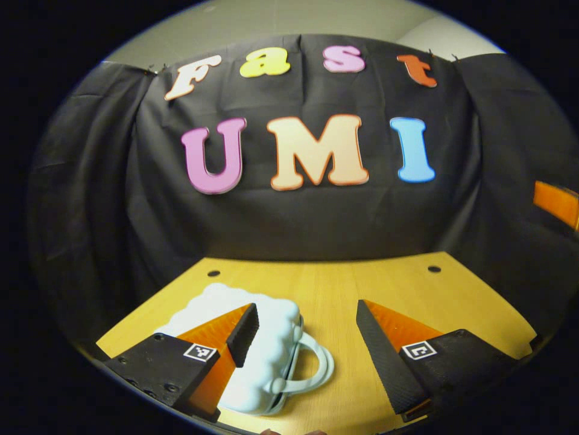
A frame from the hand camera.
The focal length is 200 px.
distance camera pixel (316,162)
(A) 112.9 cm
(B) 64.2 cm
(B)
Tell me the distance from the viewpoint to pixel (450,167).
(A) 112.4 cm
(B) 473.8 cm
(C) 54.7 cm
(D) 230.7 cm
(C)
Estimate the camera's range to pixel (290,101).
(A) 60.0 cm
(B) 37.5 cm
(A)
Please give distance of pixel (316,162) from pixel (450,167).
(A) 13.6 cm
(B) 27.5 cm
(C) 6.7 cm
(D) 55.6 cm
(D)
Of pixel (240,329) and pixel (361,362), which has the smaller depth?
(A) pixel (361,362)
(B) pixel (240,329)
(B)
